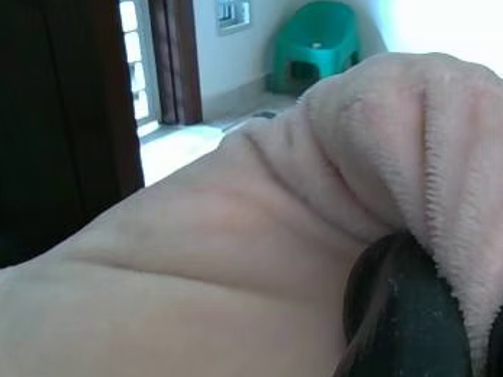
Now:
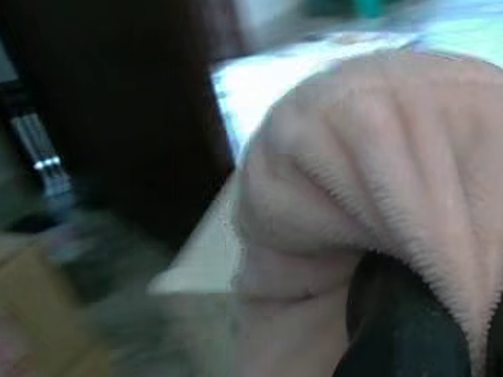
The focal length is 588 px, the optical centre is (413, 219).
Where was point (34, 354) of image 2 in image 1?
out of view
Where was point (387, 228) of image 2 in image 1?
moved
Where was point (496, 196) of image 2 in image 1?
moved
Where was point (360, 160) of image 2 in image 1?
moved
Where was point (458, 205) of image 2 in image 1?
moved
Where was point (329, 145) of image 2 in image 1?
moved
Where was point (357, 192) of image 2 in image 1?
moved
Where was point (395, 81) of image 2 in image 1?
moved
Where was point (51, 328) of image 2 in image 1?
out of view
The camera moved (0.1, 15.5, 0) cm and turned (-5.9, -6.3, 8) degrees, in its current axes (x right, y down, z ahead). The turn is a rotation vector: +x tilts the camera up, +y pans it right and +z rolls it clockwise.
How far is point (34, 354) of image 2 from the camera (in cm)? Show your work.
Match in image 1: out of view, so can't triangulate
Estimated depth ≈ 74.6 cm
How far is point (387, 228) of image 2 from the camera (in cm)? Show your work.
Match in image 1: it moved, so can't triangulate
Estimated depth ≈ 7.3 cm
